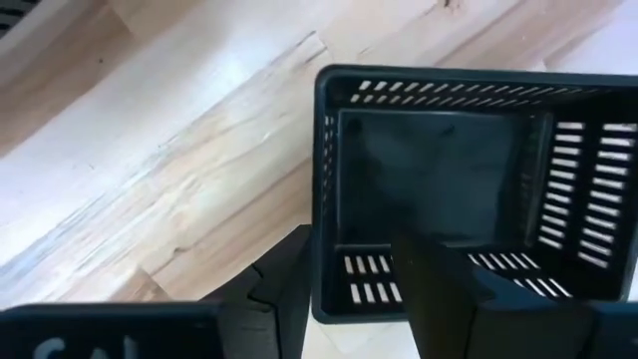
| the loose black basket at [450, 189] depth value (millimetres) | 194 |
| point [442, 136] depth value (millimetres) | 187 |
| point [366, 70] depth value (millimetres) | 122 |
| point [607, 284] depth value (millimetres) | 157 |
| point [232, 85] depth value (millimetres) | 174 |
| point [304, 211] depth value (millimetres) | 191 |
